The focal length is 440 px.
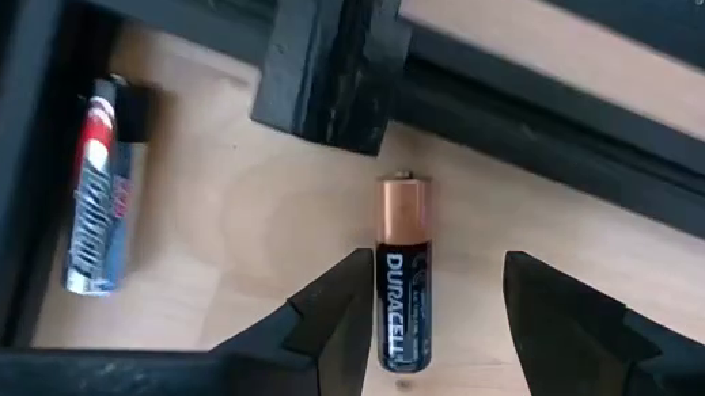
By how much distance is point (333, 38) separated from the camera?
8.1 centimetres

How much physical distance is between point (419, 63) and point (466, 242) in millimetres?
49

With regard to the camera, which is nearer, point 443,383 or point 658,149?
point 658,149

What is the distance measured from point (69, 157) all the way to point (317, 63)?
0.067 metres

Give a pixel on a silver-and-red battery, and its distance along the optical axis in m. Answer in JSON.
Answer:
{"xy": [97, 204], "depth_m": 0.105}

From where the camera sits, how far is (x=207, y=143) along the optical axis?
0.376ft

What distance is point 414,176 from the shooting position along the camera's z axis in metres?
0.114

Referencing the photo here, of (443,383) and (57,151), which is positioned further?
(443,383)

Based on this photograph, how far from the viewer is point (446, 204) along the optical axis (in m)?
0.116

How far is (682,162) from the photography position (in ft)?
0.339

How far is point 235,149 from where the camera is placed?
4.51 inches

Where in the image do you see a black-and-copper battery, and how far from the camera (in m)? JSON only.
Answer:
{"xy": [402, 271], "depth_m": 0.107}

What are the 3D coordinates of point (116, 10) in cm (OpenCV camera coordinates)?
(-4.8, -3.9, 9.3)

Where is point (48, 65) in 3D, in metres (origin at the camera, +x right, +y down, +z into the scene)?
(-0.062, -0.027, 0.094)

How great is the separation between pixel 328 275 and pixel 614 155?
0.078 metres

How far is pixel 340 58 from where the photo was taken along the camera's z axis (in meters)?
0.083

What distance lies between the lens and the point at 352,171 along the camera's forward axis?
11.5cm

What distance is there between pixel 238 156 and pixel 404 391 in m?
0.080

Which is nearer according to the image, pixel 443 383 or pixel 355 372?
pixel 355 372
